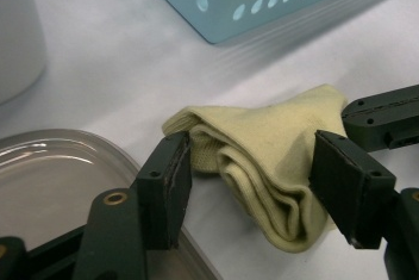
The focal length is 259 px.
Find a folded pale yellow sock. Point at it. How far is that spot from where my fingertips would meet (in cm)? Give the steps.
Where the fingertips would meet: pixel (248, 141), depth ~ 11.2 cm
Folded pale yellow sock: pixel (270, 149), depth ~ 8.4 cm
Forward = object depth - fingertip depth = 8.4 - 11.2 = -2.8 cm
Right of the fingertips ~ 0.5 cm
Down from the fingertips ~ 0.2 cm
Straight-line distance = sqrt(forward**2 + right**2 + down**2) = sqrt((-2.8)**2 + 0.5**2 + 0.2**2) = 2.9 cm
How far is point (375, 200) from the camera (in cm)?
6.6
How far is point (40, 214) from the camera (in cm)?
8.8
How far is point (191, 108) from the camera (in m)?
0.088
